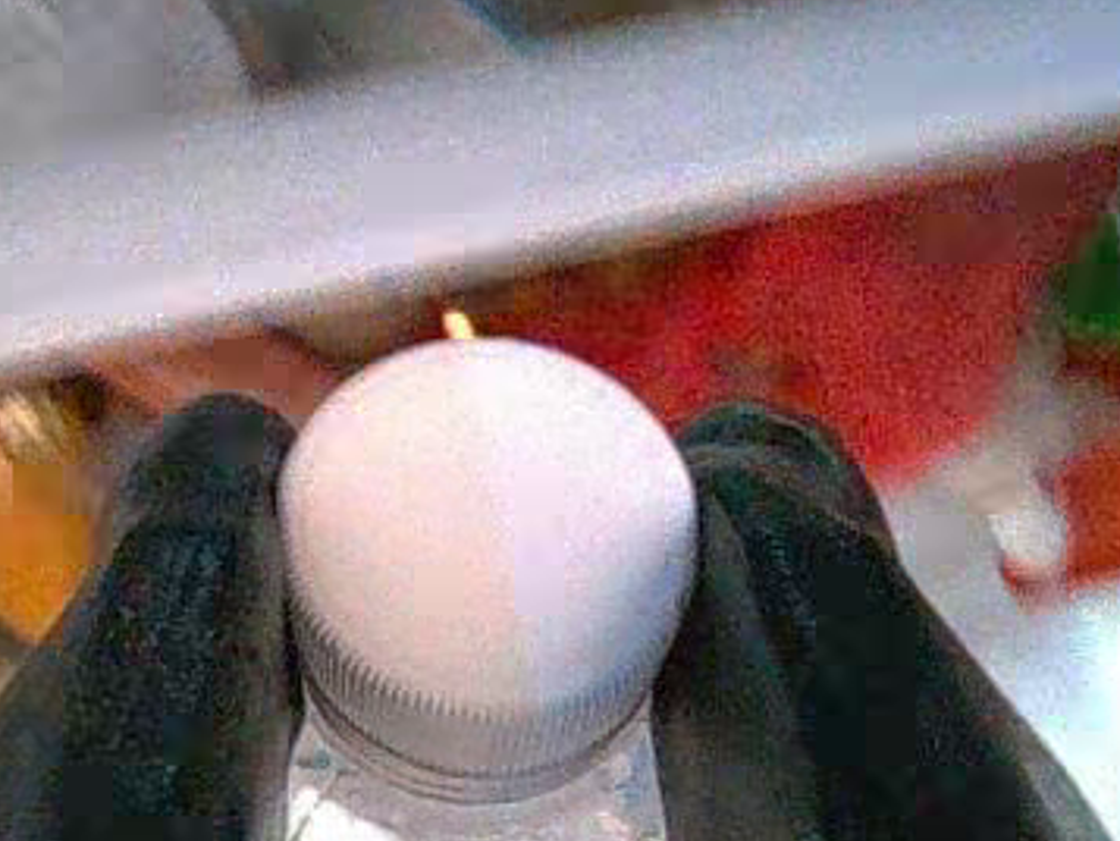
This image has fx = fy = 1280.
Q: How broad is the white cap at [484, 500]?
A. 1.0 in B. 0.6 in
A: A
